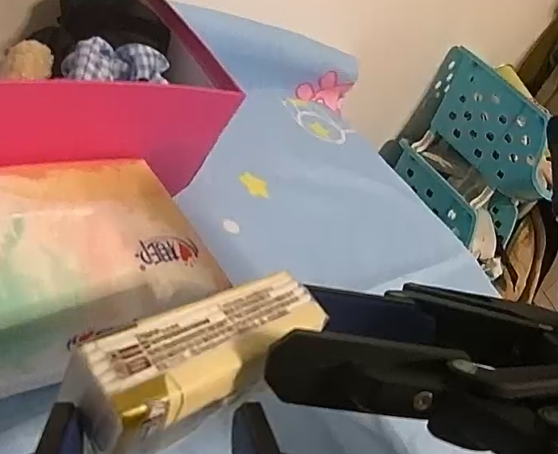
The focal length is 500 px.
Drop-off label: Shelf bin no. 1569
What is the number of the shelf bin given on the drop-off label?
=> Bin no. 1569
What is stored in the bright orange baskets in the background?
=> The baskets in the background are teal rather than orange, and their contents cannot be clearly identified.
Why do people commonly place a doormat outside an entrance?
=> A doormat allows people to wipe dirt and moisture from their shoes before entering.
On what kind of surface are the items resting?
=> The items are resting on a light blue covering decorated with printed designs, including a yellow star.
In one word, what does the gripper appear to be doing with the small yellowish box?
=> Grasping
What is the depth value of the pink box seen at (65,126)?
=> 19.7 cm
